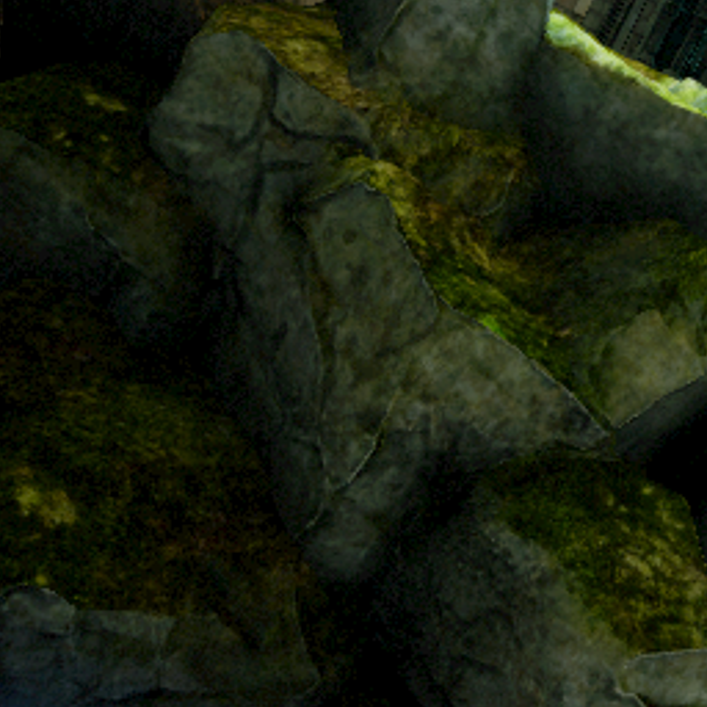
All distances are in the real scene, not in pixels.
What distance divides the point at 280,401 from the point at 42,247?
6.34 feet

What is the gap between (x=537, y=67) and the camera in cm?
542

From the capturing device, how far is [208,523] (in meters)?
4.72

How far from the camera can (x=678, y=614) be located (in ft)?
13.4

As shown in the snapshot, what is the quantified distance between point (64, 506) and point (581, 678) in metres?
2.54

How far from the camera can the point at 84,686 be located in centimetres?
430

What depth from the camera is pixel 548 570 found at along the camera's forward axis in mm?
4173

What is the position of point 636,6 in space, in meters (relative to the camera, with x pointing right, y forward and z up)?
(5.32, 15.93, 6.42)

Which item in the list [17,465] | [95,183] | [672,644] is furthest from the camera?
[95,183]

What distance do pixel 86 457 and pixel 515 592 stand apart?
221 cm

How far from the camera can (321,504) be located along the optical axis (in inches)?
183

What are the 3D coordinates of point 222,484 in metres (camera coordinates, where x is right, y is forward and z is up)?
(-0.66, 4.88, -0.71)

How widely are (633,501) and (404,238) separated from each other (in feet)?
6.11

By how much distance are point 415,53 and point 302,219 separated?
124 centimetres

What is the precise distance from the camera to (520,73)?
5421 millimetres

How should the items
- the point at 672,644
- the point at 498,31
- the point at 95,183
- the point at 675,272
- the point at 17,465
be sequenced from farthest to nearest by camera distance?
the point at 95,183 → the point at 498,31 → the point at 675,272 → the point at 17,465 → the point at 672,644

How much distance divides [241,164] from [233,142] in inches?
5.6

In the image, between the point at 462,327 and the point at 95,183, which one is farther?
the point at 95,183

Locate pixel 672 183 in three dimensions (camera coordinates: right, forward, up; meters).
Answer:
(1.93, 5.08, 1.02)

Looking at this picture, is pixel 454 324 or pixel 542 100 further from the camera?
pixel 542 100

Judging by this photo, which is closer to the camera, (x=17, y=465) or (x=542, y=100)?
(x=17, y=465)

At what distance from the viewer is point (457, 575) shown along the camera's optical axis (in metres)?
4.63

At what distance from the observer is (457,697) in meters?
4.60
